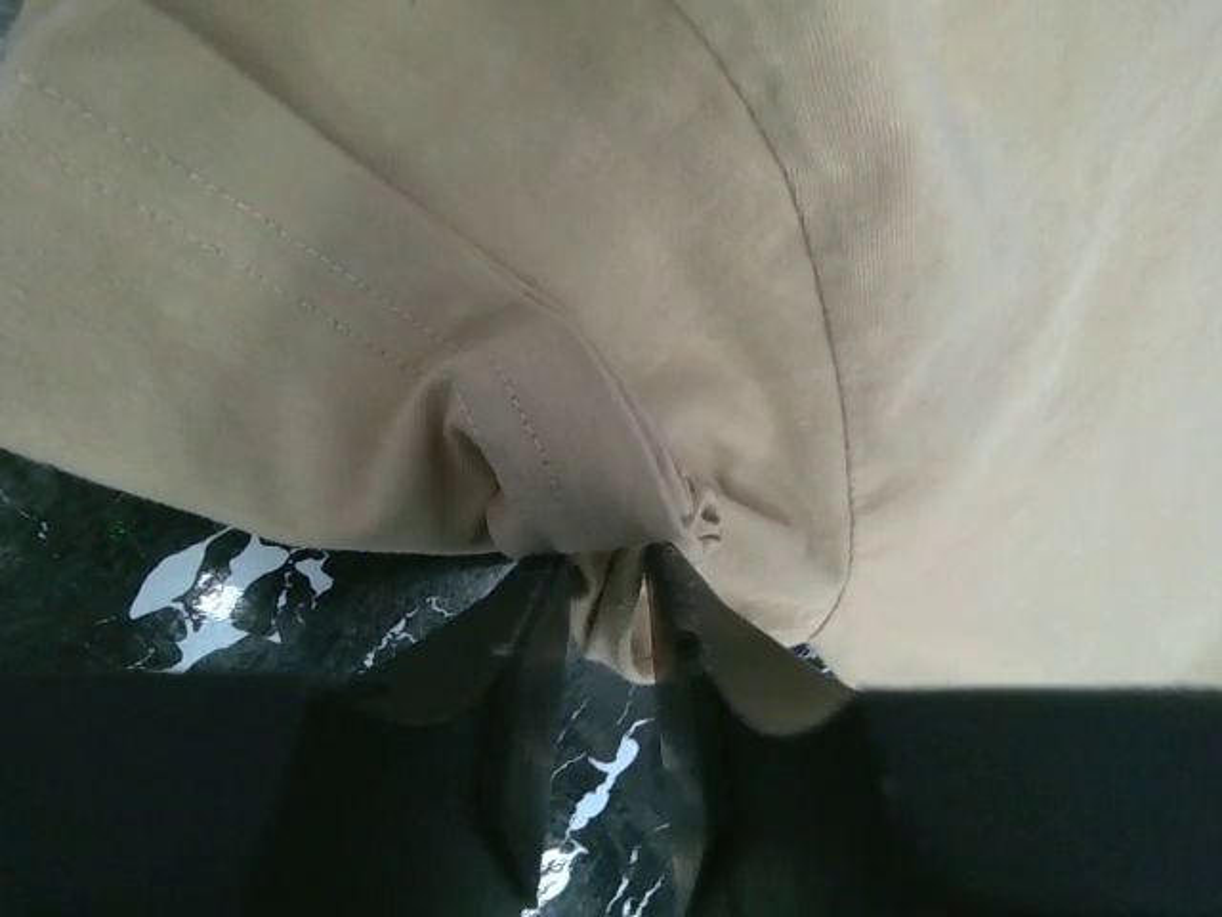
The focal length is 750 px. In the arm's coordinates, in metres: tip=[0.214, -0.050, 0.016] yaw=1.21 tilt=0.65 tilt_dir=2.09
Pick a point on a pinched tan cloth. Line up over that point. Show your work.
Pinched tan cloth: pixel (621, 612)
Spot straight below the gripper: (604, 562)
Error right in the picture ≈ 0.000 m
Error up in the picture ≈ -0.009 m
Picture right, in the arm's axes = (cos(yaw), sin(yaw)) = (cos(1.21), sin(1.21)) = (0.353, 0.936)
Picture up, in the arm's axes = (-sin(yaw), cos(yaw)) = (-0.936, 0.353)
Move = error right * picture right + error up * picture up = 0.000 * (0.353, 0.936) + (-0.009) * (-0.936, 0.353) = (0.008, -0.003) m
Goal = tip + move = (0.214, -0.050) + (0.008, -0.003) = (0.222, -0.053) m
Length of the move = sqrt(0.008^2 + (-0.003)^2) = 0.009 m
Lined up before the move (within 0.02 m)? 0.009 < 0.02, so yes
